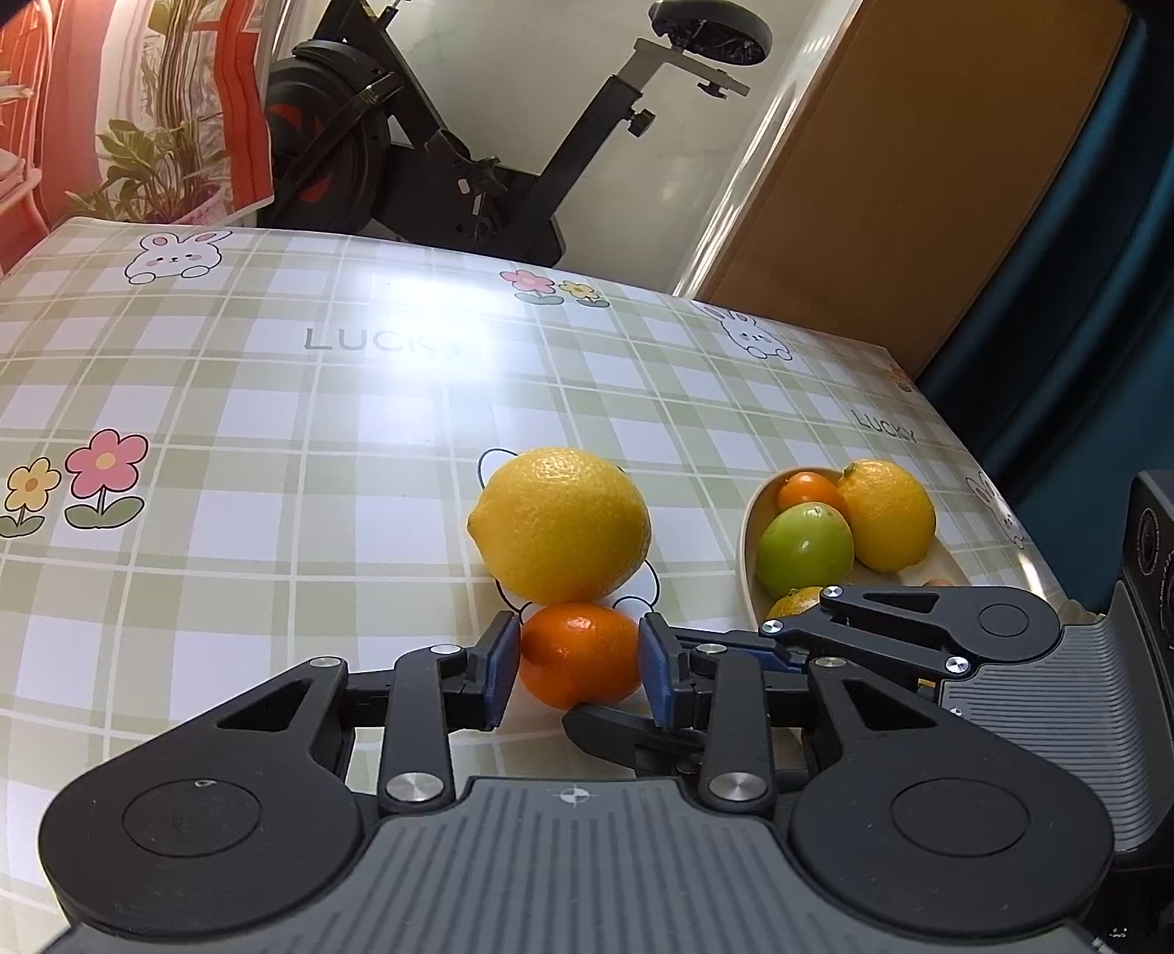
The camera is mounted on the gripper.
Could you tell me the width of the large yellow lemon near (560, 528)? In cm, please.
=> 5.5 cm
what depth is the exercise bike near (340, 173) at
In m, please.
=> 0.878 m
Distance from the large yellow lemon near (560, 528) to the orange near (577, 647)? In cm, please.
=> 3.8 cm
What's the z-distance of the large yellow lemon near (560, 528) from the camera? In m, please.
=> 0.170 m
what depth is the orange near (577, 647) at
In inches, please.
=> 6.0 in
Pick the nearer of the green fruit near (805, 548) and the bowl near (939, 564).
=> the green fruit
